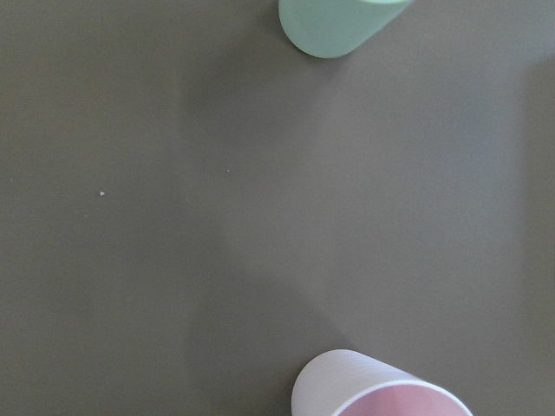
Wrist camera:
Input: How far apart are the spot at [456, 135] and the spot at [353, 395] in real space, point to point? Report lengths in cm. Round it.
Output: 18
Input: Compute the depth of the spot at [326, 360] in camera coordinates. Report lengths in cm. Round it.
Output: 23
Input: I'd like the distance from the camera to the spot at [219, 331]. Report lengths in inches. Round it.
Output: 9
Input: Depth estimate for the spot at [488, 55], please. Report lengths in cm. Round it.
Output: 27
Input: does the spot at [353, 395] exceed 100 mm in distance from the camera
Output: yes
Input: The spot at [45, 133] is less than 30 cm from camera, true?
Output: yes
